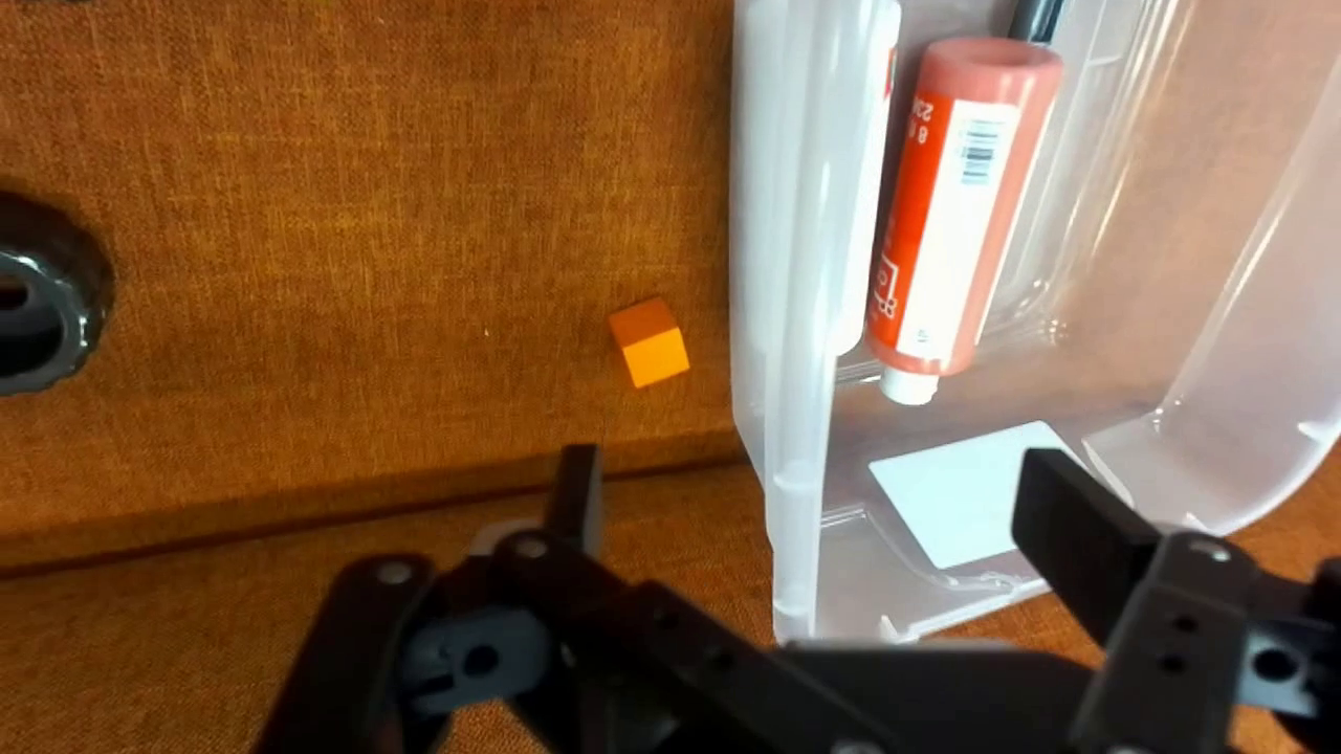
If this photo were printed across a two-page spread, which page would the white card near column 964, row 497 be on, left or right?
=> right
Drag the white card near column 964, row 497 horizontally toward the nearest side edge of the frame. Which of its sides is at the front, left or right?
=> right
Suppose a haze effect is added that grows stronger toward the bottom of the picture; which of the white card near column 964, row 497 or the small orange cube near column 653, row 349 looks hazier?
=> the white card
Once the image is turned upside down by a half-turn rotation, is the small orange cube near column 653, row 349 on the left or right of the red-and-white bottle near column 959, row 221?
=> right
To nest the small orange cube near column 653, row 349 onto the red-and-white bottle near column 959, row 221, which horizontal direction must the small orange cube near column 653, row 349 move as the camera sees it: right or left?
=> right
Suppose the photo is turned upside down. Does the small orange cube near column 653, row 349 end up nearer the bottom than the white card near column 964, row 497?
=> yes
